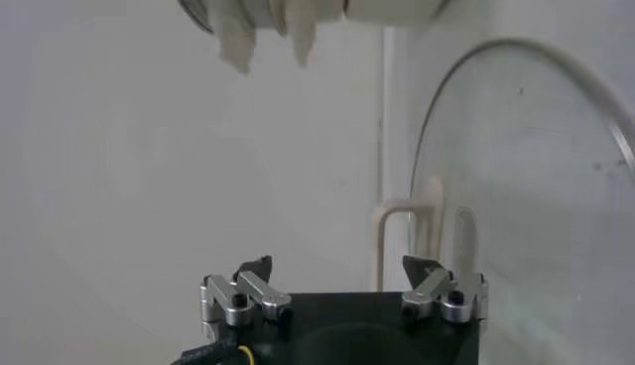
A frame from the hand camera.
How far from the camera would you say point (214, 266) is?
(A) 62.2 centimetres (B) 30.1 centimetres (C) 7.1 centimetres (D) 14.6 centimetres
Answer:
(A) 62.2 centimetres
What is the true 3D distance from point (214, 266) to point (428, 160)?
(A) 46.3 centimetres (B) 86.6 centimetres
Answer:
(A) 46.3 centimetres
Depth estimate for point (529, 278), please.
(A) 11.8 centimetres (B) 7.8 centimetres (C) 26.8 centimetres (D) 17.8 centimetres
Answer:
(D) 17.8 centimetres
Point (271, 205) to point (134, 118), how far?
(A) 60.0 centimetres (B) 29.4 centimetres (C) 122.1 centimetres
Answer:
(B) 29.4 centimetres
Distance, point (529, 278) to point (503, 207)?
(A) 1.0 centimetres (B) 4.4 centimetres (C) 9.5 centimetres (D) 2.1 centimetres
Answer:
(B) 4.4 centimetres
Tell me how far into the scene point (134, 118) sits, measured from the camera.
(A) 58.8 centimetres (B) 124.3 centimetres
Answer:
(A) 58.8 centimetres
Estimate the camera's range to point (428, 160).
(A) 32.8 centimetres (B) 64.2 centimetres (C) 16.8 centimetres
Answer:
(A) 32.8 centimetres
How far back from the lens is point (542, 220)?
(A) 10.9 centimetres (B) 16.7 centimetres (C) 25.8 centimetres (D) 7.1 centimetres
Answer:
(B) 16.7 centimetres
